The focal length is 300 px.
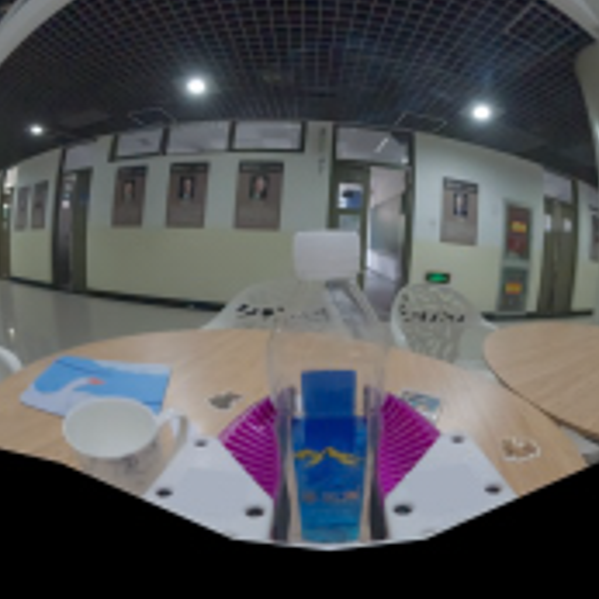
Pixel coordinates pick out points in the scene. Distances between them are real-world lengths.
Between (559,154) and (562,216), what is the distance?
1304mm

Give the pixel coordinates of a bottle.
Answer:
(327,444)

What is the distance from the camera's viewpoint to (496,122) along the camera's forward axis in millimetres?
2487

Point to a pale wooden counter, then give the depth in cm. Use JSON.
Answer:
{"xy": [531, 375], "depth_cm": 48.6}

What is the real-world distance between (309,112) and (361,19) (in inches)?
72.14

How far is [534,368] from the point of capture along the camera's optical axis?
0.512 m

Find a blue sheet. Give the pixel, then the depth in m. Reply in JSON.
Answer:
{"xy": [98, 386], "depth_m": 0.405}

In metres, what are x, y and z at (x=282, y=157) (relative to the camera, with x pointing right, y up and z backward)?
(-0.247, 1.762, -3.503)

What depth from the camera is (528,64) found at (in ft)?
3.995

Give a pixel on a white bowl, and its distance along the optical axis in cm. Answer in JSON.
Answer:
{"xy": [105, 431], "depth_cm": 19.0}

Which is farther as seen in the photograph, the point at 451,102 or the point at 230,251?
the point at 230,251

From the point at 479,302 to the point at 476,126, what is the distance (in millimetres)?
2492

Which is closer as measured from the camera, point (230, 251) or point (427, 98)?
point (427, 98)

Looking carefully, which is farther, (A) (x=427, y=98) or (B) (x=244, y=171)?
(B) (x=244, y=171)

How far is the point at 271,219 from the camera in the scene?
3.674 m

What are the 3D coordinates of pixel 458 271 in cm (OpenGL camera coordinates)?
(220.2, 35.9, -379.4)

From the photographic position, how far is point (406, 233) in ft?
12.323

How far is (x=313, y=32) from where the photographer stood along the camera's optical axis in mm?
1516

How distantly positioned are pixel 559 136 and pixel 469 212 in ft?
5.850

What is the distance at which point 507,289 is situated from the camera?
12.505 feet

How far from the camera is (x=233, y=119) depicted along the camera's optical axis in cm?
330.2
